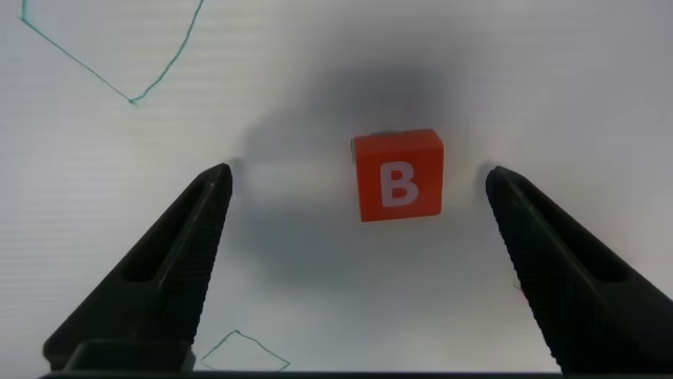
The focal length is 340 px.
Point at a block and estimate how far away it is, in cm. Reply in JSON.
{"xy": [398, 157], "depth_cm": 11.4}
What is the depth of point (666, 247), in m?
0.155
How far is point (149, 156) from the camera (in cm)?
13.1
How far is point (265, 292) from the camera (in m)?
0.165
